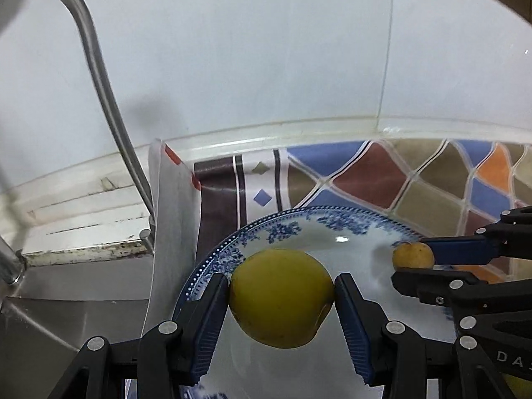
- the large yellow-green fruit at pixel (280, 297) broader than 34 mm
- Yes
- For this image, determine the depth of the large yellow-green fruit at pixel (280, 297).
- Somewhere near 98 mm.
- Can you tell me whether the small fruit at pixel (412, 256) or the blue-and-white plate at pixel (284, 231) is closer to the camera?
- Pretty sure it's the small fruit.
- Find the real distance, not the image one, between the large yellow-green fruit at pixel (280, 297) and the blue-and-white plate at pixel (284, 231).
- roughly 113 mm
